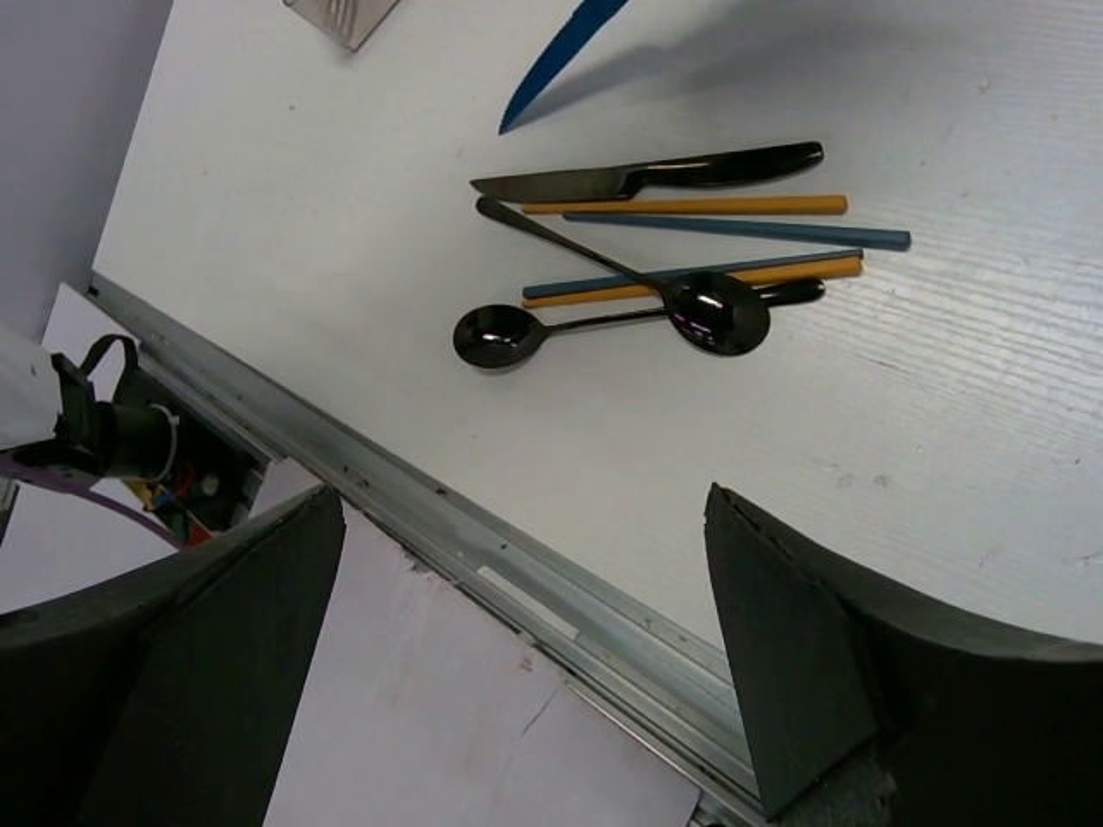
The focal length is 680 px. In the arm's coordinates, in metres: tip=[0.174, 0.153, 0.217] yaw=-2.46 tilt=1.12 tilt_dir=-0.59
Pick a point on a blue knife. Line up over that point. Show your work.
Blue knife: pixel (564, 50)
Going straight down, the gripper lands at: (763, 514)
Error right in the picture ≈ -0.088 m
Error up in the picture ≈ 0.255 m
Picture right, in the arm's axes = (cos(yaw), sin(yaw)) = (cos(-2.46), sin(-2.46)) = (-0.777, -0.630)
Picture up, in the arm's axes = (-sin(yaw), cos(yaw)) = (0.630, -0.777)
Move = error right × picture right + error up × picture up = -0.088 × (-0.777, -0.630) + 0.255 × (0.630, -0.777) = (0.229, -0.143) m
New position = tip + move = (0.174, 0.153) + (0.229, -0.143) = (0.403, 0.010) m
Distance to move = √(0.229² + (-0.143)²) = 0.270 m
Lined up before the move (within 0.02 m)? 0.270 ≥ 0.02, so no
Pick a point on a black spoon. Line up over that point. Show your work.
Black spoon: pixel (717, 310)
Going straight down, the gripper lands at: (763, 514)
Error right in the picture ≈ -0.016 m
Error up in the picture ≈ 0.101 m
Picture right, in the arm's axes = (cos(yaw), sin(yaw)) = (cos(-2.46), sin(-2.46)) = (-0.777, -0.630)
Picture up, in the arm's axes = (-sin(yaw), cos(yaw)) = (0.630, -0.777)
Move = error right × picture right + error up × picture up = -0.016 × (-0.777, -0.630) + 0.101 × (0.630, -0.777) = (0.076, -0.068) m
New position = tip + move = (0.174, 0.153) + (0.076, -0.068) = (0.250, 0.085) m
Distance to move = √(0.076² + (-0.068)²) = 0.102 m
Lined up before the move (within 0.02 m)? 0.102 ≥ 0.02, so no
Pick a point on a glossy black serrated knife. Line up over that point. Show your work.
Glossy black serrated knife: pixel (741, 167)
Going straight down, the gripper lands at: (763, 514)
Error right in the picture ≈ -0.002 m
Error up in the picture ≈ 0.175 m
Picture right, in the arm's axes = (cos(yaw), sin(yaw)) = (cos(-2.46), sin(-2.46)) = (-0.777, -0.630)
Picture up, in the arm's axes = (-sin(yaw), cos(yaw)) = (0.630, -0.777)
Move = error right × picture right + error up × picture up = -0.002 × (-0.777, -0.630) + 0.175 × (0.630, -0.777) = (0.112, -0.135) m
New position = tip + move = (0.174, 0.153) + (0.112, -0.135) = (0.286, 0.018) m
Distance to move = √(0.112² + (-0.135)²) = 0.175 m
Lined up before the move (within 0.02 m)? 0.175 ≥ 0.02, so no
